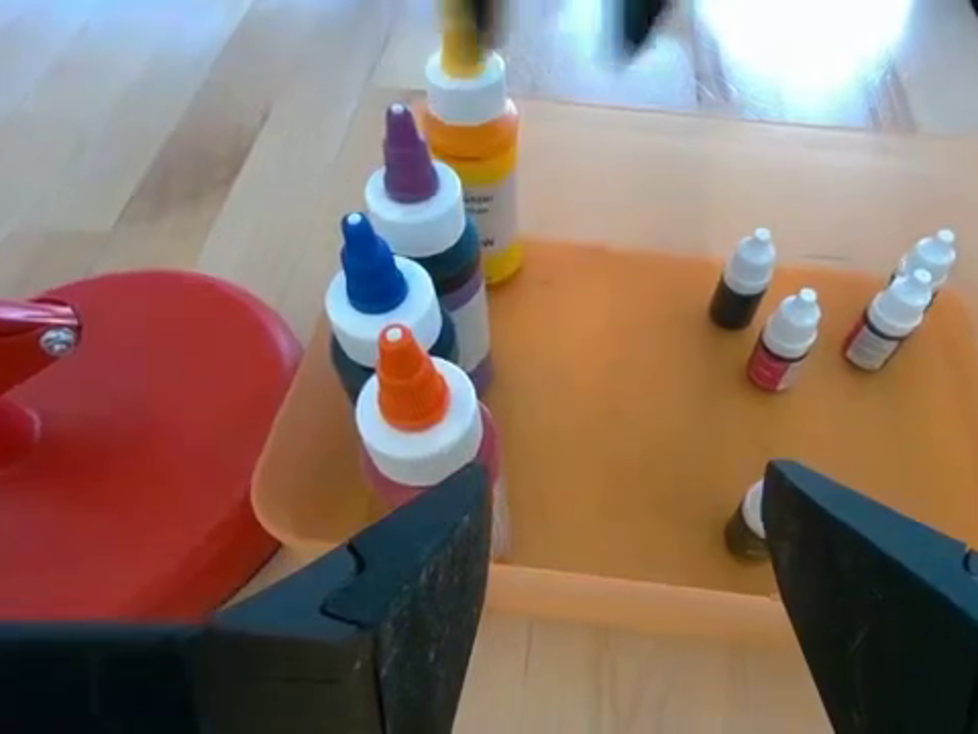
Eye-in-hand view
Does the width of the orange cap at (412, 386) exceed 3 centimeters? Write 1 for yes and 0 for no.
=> 0
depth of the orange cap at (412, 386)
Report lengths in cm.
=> 13.5 centimeters
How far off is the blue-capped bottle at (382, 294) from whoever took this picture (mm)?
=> 157 millimeters
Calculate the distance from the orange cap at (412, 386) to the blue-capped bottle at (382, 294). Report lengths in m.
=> 0.033 meters
